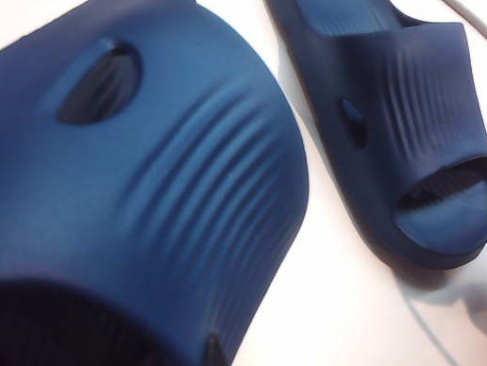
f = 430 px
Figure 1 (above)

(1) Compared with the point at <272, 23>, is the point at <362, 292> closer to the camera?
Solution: yes
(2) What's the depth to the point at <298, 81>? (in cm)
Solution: 32.4
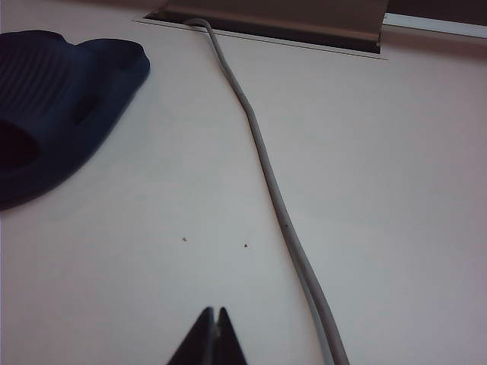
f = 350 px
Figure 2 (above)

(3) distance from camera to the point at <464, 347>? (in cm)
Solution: 18.6
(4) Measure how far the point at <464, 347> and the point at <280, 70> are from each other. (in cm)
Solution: 34.9
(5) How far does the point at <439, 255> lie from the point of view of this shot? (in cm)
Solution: 23.1
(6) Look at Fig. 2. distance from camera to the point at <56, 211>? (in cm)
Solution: 24.8
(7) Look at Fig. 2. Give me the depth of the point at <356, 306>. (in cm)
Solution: 20.2
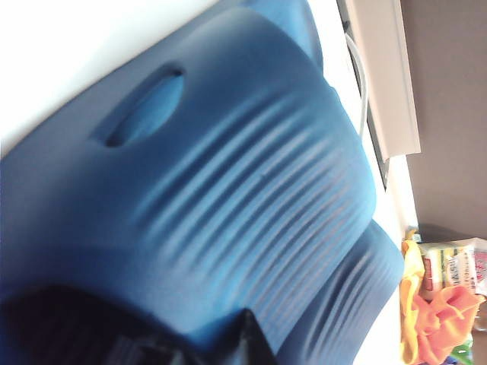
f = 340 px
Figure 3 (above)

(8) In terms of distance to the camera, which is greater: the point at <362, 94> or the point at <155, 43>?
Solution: point at <362, 94>
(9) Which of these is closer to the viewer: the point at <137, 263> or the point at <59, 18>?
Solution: point at <137, 263>
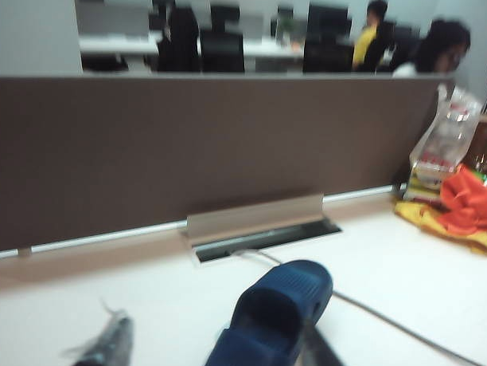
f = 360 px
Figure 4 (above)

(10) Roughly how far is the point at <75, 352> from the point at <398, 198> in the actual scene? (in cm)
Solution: 91.0
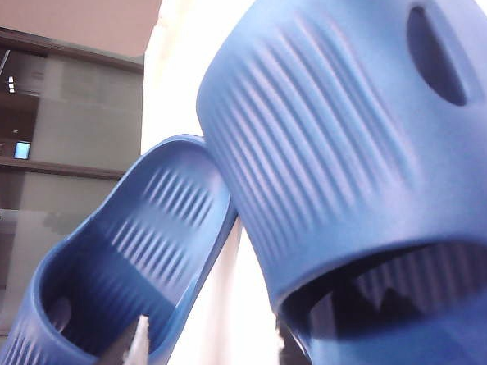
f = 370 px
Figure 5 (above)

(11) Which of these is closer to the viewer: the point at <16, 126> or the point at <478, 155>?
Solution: point at <478, 155>
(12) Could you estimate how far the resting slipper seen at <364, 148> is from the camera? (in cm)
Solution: 10.6
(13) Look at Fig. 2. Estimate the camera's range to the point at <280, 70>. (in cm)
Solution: 43.8
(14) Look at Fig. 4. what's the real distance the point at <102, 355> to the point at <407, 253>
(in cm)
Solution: 85.1
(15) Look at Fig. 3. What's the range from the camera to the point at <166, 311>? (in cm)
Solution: 8.7
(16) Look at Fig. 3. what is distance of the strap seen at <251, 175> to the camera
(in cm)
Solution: 10.1
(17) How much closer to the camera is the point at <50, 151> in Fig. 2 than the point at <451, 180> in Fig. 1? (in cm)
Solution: 4.5
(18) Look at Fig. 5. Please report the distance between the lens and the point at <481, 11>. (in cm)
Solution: 12.7
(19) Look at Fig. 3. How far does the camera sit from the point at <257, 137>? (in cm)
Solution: 10.2
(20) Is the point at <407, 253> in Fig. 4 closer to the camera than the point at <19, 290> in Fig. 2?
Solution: no
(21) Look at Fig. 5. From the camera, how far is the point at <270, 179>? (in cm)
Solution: 13.5
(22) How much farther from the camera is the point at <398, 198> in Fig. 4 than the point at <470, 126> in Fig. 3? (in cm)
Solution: 49.6
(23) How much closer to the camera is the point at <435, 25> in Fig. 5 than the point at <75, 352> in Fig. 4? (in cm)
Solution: 42.5
